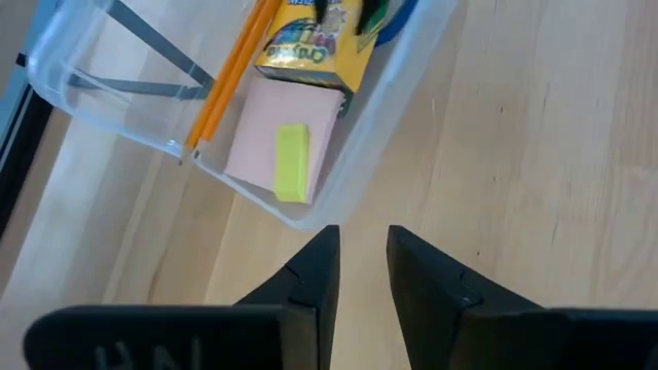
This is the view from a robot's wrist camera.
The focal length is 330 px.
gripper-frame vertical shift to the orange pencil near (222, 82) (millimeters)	up 46
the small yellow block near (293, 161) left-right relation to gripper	left
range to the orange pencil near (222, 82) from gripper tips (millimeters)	174
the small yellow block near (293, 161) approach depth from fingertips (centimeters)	12.0
